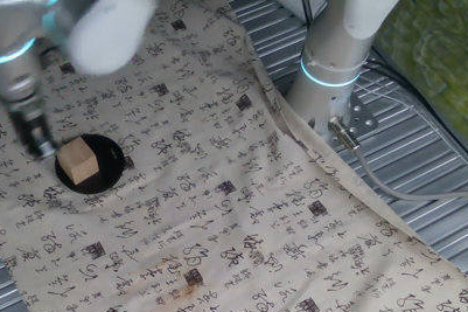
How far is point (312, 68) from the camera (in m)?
1.068
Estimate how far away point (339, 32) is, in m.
0.963
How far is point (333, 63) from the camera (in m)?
1.027
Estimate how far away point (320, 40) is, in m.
1.007
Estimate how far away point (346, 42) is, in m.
0.977
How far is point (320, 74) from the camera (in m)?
1.063
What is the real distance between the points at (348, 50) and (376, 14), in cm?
8.8
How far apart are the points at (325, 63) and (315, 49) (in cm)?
3.2
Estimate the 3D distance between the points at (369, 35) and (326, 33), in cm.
7.7
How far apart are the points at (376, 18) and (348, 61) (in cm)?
10.3
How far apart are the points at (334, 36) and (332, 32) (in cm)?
1.0
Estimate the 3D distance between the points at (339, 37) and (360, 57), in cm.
7.6
